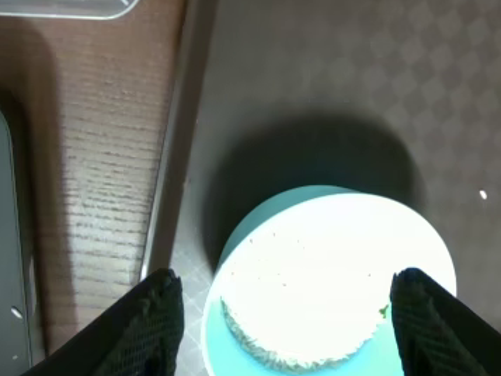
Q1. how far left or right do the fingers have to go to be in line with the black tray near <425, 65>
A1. 0.075 m to the right

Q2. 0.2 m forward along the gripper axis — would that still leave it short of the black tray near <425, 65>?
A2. No

